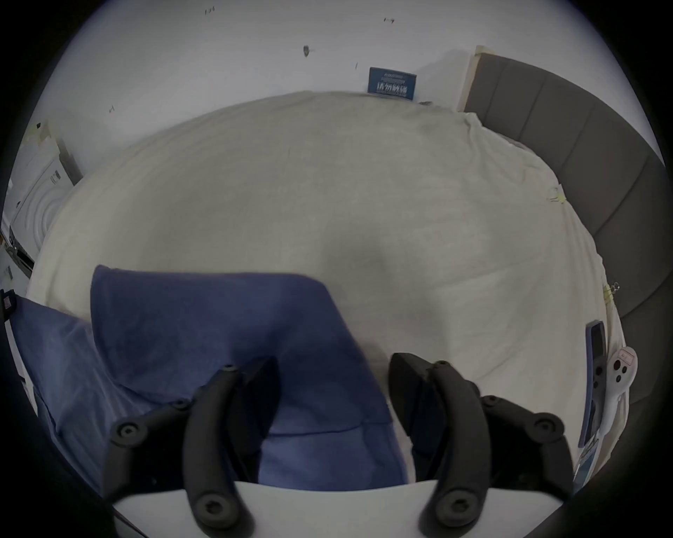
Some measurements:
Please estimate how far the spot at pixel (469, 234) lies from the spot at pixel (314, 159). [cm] approximately 18.4cm
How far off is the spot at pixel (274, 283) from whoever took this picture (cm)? approximately 12.6cm
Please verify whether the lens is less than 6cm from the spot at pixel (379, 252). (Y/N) N
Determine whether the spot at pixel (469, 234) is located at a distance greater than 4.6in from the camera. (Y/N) Y
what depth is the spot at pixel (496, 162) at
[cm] approximately 24.5cm
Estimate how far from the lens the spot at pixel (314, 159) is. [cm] approximately 20.9cm
